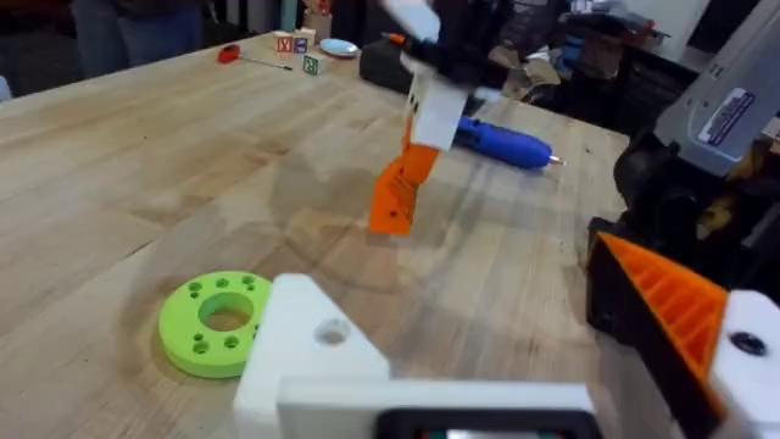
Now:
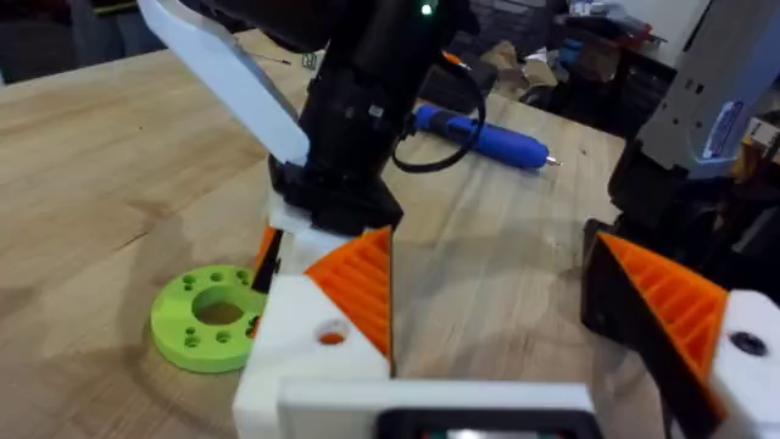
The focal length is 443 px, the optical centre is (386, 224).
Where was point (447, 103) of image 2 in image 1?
hidden
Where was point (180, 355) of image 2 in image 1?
[188, 361]
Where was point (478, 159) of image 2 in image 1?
[480, 160]
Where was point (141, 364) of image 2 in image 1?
[150, 370]
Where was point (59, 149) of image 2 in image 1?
[65, 160]
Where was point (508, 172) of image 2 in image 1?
[512, 172]
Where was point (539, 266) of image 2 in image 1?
[544, 264]
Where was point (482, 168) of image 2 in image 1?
[485, 169]
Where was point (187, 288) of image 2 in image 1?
[193, 295]
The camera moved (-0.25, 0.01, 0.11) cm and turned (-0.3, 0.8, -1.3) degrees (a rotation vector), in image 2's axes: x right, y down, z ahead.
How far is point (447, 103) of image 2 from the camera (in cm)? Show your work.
Match in image 1: hidden, so can't triangulate
Depth ≈ 78.6 cm
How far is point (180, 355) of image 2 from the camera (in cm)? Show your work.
Match in image 1: (188, 361)
Lens distortion: small
With the camera's turn undone = (188, 361) rotated by (0.3, -0.8, 1.3) degrees = (178, 355)
Disparity in x = 178 − 180 = -2 px, too small to triangulate
Depth ≈ 28.9 cm
